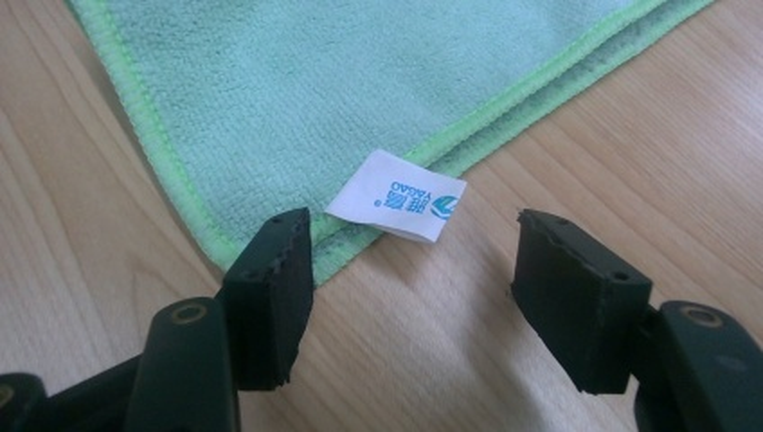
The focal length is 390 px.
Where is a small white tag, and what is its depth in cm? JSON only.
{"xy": [396, 197], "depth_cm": 10.4}
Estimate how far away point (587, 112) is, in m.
0.136
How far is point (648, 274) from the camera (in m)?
0.114
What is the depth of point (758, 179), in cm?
12.8
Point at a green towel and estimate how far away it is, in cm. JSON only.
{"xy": [279, 85], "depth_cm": 13.2}
